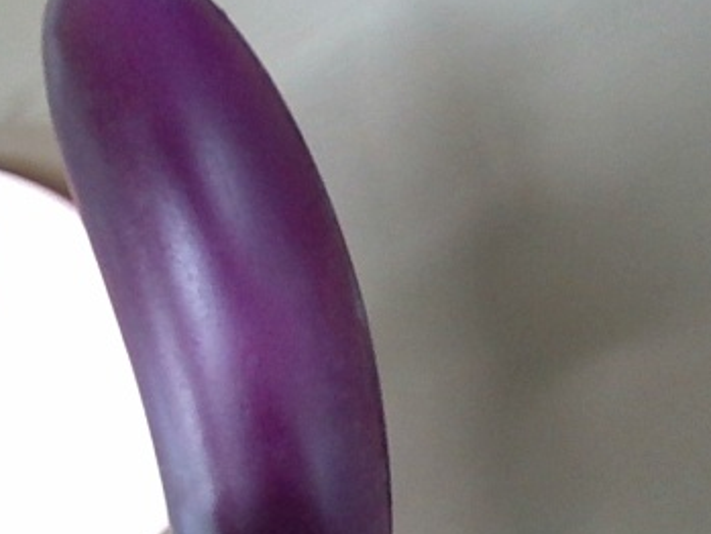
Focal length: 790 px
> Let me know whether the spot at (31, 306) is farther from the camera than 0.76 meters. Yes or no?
No.
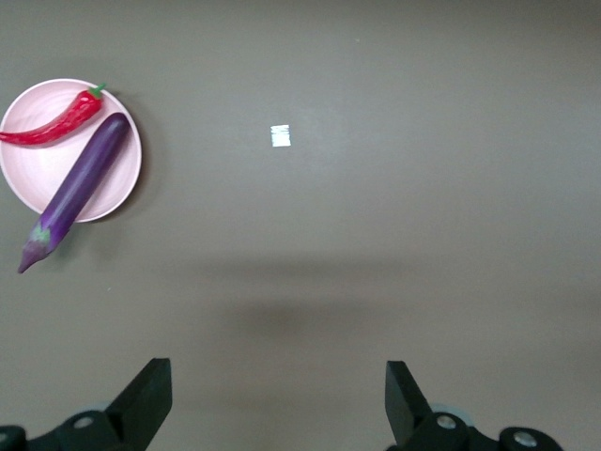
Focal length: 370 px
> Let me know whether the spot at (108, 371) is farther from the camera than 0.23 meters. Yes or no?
Yes.
